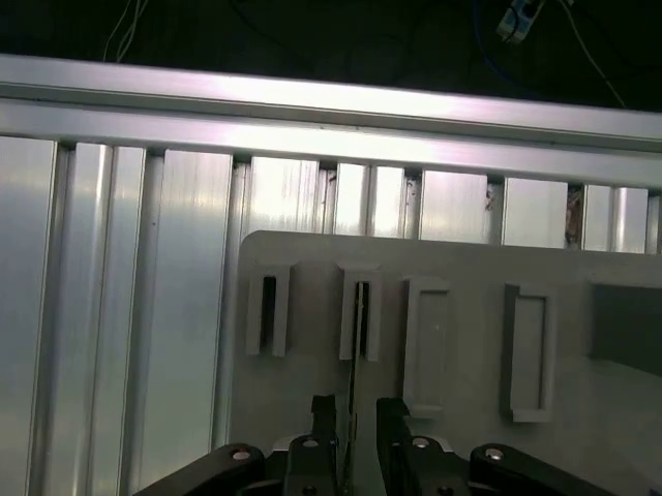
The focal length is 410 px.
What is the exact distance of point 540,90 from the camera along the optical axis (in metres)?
1.058

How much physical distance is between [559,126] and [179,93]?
0.179m

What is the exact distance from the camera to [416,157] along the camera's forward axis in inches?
7.58

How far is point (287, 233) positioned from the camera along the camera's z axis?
7.18 inches

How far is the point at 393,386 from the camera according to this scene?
0.594 feet

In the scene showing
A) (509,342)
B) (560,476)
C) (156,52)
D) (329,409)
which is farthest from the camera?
(156,52)

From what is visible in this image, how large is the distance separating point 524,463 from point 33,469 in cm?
20.4

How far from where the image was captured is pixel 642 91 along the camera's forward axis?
107.3 centimetres

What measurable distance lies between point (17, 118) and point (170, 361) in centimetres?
13.1

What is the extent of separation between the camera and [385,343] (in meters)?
0.181

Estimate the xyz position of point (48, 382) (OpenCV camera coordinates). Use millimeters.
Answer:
(-127, 58, 184)

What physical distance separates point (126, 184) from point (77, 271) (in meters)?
0.046

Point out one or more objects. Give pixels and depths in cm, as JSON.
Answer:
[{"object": "grey fixture tray", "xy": [467, 258], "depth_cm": 18.4}]

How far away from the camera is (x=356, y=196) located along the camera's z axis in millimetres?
191

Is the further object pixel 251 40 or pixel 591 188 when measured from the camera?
pixel 251 40

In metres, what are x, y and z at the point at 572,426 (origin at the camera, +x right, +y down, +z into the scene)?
(0.111, 0.079, 0.185)

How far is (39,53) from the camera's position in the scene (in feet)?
3.351

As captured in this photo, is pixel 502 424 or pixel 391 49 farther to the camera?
pixel 391 49
